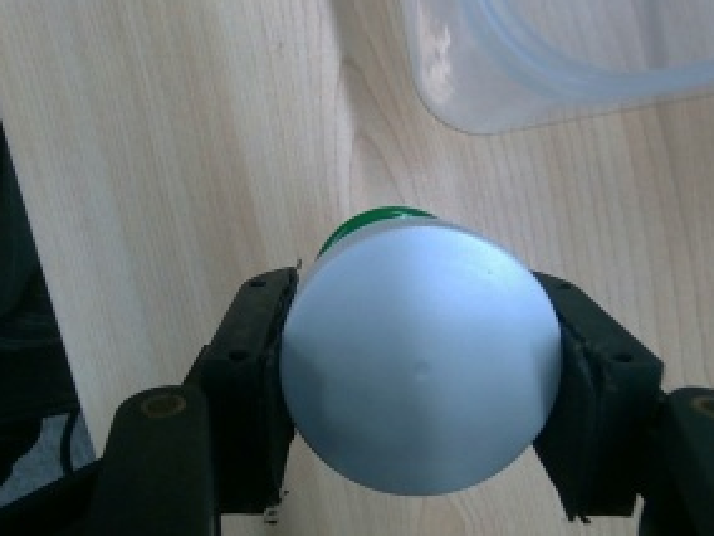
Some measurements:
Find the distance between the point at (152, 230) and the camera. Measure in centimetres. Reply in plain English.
It's about 21.5 centimetres away.

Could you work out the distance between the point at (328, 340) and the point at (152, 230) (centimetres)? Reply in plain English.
Roughly 15.8 centimetres in a straight line.

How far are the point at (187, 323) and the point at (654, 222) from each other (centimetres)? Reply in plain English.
19.7 centimetres

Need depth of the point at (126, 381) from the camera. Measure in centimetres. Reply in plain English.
The point at (126, 381) sits about 22.0 centimetres away.

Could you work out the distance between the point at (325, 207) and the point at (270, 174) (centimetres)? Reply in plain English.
The distance is about 2.5 centimetres.

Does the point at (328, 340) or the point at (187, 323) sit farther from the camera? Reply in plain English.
That's the point at (187, 323).

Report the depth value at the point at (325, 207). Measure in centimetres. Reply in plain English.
It's about 21.8 centimetres away.

